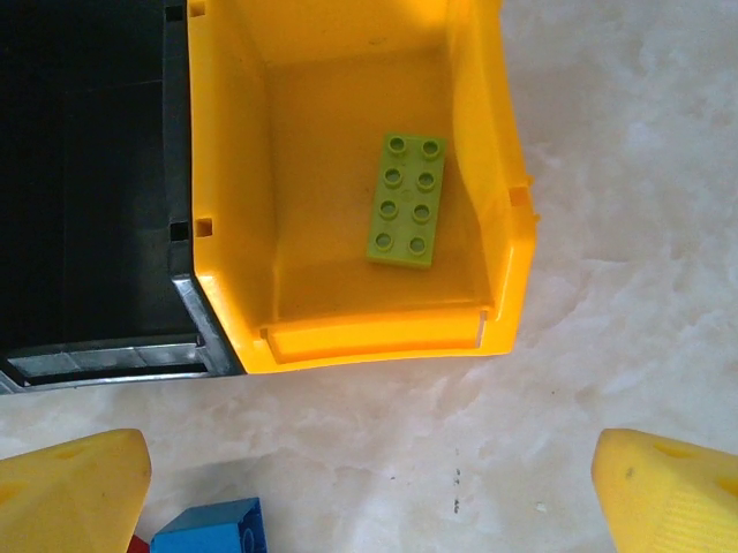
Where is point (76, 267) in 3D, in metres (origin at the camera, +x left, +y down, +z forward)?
(0.162, -0.008, 0.248)

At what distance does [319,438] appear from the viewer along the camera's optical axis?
0.230m

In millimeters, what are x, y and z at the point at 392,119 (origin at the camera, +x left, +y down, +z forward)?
(-13, -88, 245)

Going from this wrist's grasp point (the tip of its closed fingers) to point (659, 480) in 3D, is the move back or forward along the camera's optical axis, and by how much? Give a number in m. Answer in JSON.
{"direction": "back", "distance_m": 0.019}

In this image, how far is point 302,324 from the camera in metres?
0.191

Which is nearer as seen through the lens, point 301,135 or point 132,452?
point 132,452

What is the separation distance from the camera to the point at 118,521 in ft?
0.274

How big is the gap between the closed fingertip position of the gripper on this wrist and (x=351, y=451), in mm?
144

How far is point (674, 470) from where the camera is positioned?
0.072m

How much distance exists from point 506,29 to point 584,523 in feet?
0.857

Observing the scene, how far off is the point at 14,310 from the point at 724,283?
0.351 meters

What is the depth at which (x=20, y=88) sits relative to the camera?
0.233m

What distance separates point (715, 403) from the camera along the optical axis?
0.716 feet

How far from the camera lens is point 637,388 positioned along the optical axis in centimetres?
22.2

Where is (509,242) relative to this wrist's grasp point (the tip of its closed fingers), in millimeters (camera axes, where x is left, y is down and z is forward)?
(-48, -49, 66)

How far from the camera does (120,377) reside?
20.7cm

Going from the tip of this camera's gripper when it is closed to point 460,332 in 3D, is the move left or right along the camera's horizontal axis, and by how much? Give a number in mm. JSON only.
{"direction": "right", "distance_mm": 38}

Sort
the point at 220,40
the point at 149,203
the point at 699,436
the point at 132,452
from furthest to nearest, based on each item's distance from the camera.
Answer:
the point at 149,203
the point at 699,436
the point at 220,40
the point at 132,452

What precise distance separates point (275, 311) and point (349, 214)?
6.4 centimetres

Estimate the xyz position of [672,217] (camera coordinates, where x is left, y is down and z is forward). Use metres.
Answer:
(-0.156, -0.033, 0.231)

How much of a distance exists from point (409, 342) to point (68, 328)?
0.186 meters

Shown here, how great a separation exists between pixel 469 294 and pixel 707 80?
173 millimetres

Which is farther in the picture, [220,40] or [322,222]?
[322,222]

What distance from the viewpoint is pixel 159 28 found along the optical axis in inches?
8.59

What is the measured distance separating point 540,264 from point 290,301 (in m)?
0.131

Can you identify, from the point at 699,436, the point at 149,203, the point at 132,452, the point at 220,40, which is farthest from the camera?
the point at 149,203

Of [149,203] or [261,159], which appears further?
[149,203]
